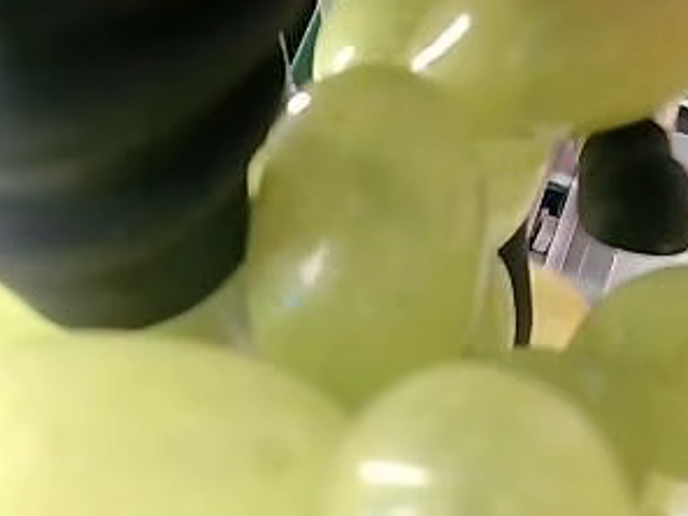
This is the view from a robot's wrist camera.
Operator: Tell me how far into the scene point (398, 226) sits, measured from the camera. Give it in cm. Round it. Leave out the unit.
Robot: 7
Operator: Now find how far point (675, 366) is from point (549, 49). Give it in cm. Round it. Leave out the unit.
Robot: 3
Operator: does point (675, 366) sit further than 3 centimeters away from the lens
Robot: Yes.
